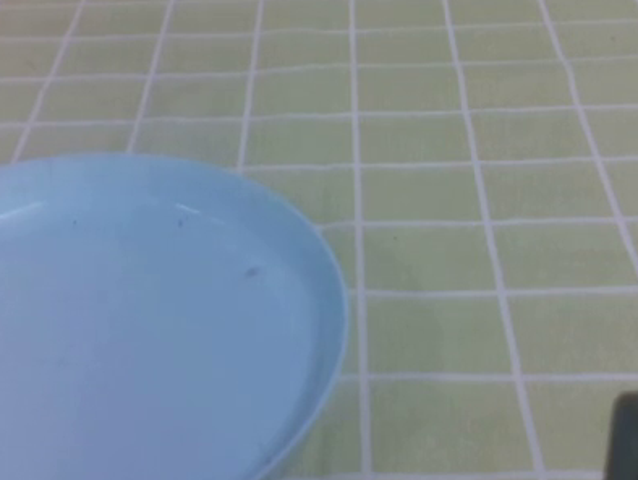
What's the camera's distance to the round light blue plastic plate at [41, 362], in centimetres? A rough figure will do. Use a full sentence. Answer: The round light blue plastic plate at [41, 362] has a depth from the camera of 34 centimetres.
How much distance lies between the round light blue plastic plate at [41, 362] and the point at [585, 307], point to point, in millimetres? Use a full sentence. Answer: The estimated distance from the point at [585, 307] to the round light blue plastic plate at [41, 362] is 194 millimetres.
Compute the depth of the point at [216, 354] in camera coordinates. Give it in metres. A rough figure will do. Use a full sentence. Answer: In this image, the depth of the point at [216, 354] is roughly 0.34 metres.
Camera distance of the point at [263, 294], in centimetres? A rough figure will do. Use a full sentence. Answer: Looking through the camera, the point at [263, 294] is about 36 centimetres away.
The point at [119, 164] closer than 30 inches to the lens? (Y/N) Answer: Y
